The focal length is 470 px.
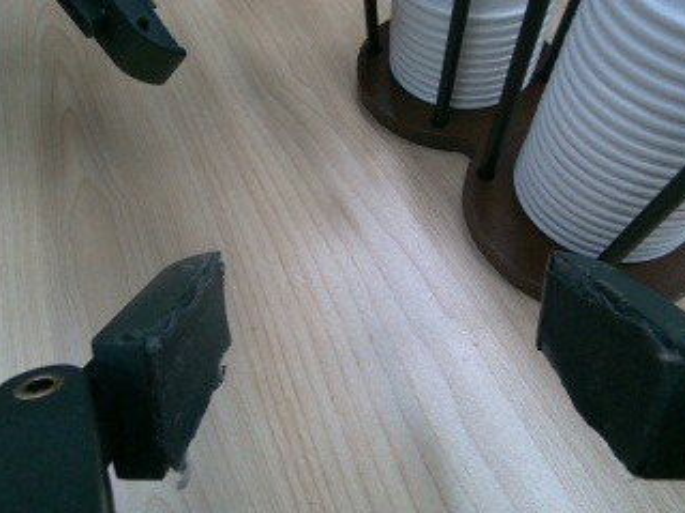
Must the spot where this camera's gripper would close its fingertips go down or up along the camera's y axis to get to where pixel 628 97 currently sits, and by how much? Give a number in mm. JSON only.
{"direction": "up", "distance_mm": 52}

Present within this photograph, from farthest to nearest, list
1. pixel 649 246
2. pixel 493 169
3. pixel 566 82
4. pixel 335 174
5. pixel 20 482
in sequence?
1. pixel 335 174
2. pixel 493 169
3. pixel 649 246
4. pixel 566 82
5. pixel 20 482

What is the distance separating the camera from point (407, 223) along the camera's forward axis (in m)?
0.21

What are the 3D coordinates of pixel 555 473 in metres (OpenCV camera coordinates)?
(0.073, 0.075, 0.158)

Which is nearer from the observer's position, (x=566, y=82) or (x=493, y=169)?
(x=566, y=82)

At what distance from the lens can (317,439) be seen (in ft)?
0.55

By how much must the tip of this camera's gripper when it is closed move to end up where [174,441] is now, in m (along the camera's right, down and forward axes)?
(-0.035, 0.022, -0.042)

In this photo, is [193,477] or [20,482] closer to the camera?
[20,482]

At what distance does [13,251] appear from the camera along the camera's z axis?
8.59 inches

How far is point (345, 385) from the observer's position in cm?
17.8

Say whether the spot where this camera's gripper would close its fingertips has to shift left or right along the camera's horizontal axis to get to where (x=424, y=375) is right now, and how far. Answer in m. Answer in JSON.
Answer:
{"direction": "right", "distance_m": 0.022}

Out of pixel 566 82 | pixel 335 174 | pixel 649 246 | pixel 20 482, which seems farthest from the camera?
pixel 335 174

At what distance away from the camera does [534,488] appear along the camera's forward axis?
156 millimetres

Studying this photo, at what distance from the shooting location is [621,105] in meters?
0.13

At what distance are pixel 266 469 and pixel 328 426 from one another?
0.03 meters

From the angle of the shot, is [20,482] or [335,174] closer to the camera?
[20,482]

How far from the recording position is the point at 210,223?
0.22 metres

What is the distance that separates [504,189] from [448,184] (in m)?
0.03

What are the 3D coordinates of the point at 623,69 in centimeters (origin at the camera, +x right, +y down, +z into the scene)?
(7.8, -5.2, 12.7)

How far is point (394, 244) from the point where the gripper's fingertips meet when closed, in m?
0.10

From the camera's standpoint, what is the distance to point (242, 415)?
0.571 feet

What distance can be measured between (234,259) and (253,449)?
8.1 centimetres

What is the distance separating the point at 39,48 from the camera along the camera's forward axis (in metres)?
0.30

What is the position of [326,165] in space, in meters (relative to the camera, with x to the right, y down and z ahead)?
(-0.008, -0.046, 0.233)

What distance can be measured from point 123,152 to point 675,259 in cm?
26.3

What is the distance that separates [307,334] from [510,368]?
8.0 cm

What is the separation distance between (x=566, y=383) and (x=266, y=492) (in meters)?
0.11
